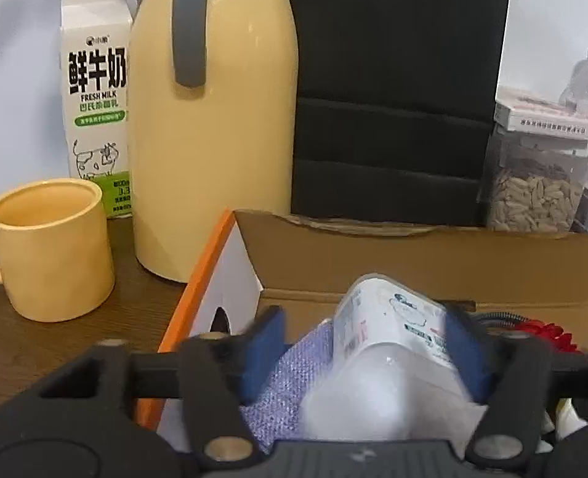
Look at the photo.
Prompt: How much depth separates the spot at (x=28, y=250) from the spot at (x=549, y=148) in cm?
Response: 11.6 cm.

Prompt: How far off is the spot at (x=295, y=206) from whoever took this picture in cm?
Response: Somewhere near 48.0 cm.

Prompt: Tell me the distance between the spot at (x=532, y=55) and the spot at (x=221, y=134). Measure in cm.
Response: Just about 41.4 cm.

